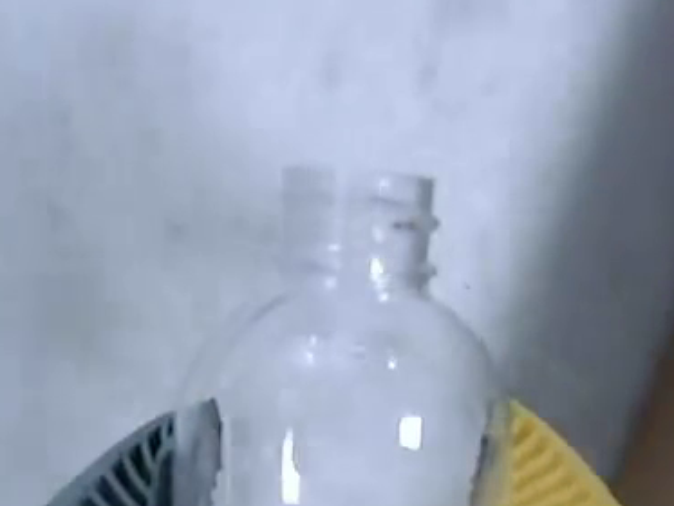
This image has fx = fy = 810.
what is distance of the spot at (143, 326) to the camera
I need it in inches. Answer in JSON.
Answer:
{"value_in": 6.6}
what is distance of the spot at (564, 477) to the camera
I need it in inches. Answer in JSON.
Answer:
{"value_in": 4.2}
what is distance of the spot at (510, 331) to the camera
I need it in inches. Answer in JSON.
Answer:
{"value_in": 7.1}
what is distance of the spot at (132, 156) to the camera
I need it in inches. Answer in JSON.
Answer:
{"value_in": 6.8}
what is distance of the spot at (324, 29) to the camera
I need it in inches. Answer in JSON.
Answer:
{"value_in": 7.0}
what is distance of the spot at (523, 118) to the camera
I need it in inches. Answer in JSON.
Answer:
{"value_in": 7.1}
